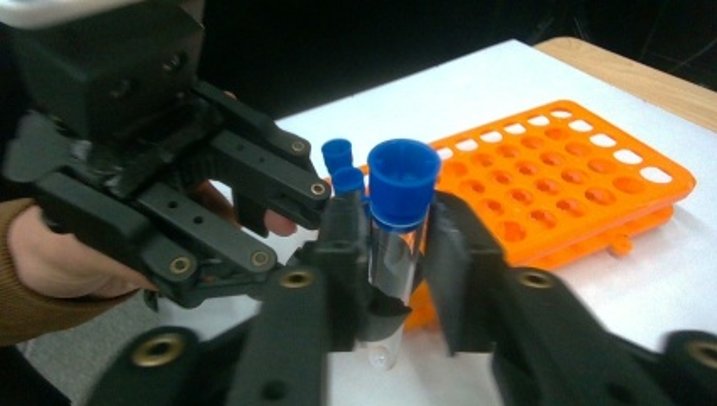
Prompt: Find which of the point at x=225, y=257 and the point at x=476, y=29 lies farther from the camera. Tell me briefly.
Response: The point at x=476, y=29 is more distant.

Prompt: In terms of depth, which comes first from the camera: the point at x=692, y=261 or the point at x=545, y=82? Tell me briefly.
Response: Closer: the point at x=692, y=261

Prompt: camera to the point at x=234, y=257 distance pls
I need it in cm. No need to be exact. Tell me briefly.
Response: Depth: 11 centimetres.

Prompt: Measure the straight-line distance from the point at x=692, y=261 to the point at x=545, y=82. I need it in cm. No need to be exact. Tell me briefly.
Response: 26 centimetres or so.

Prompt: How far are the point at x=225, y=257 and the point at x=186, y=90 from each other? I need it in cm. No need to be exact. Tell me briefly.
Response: Straight line: 7 centimetres.

